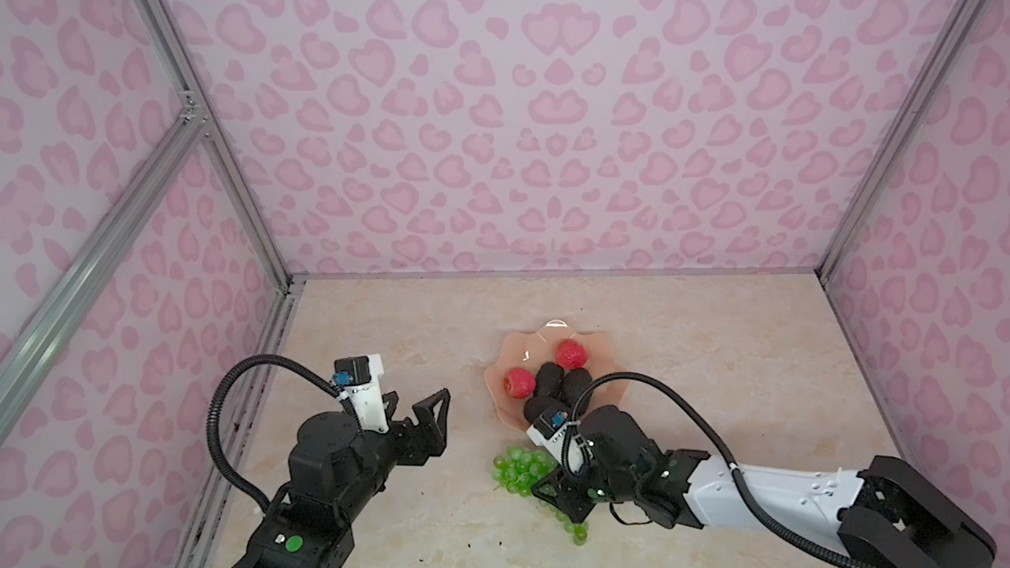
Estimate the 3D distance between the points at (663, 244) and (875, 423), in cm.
51.7
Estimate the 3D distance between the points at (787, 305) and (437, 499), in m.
0.803
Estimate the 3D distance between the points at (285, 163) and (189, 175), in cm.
16.4
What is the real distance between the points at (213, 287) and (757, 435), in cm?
100.0
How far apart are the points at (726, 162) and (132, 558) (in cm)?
116.6
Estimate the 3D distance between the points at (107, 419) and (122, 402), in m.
0.031
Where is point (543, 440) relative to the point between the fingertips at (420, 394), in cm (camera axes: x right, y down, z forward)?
16.3, 6.6, 2.4
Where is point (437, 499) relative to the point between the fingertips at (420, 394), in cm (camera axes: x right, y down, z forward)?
-0.3, 19.0, 16.6
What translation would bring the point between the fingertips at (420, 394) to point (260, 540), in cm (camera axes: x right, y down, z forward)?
-11.1, 11.1, -21.6
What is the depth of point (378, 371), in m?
0.660
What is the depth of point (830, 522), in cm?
48.4
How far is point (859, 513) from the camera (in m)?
0.466
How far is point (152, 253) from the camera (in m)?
0.869
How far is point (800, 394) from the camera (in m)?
1.040
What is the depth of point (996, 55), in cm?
82.2
